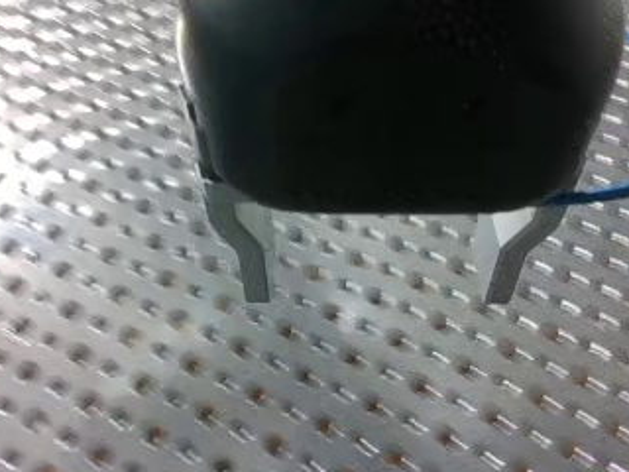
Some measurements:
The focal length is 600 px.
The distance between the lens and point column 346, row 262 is 0.259 metres.
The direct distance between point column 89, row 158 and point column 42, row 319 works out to 0.085 metres.
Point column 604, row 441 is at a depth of 0.214 metres.
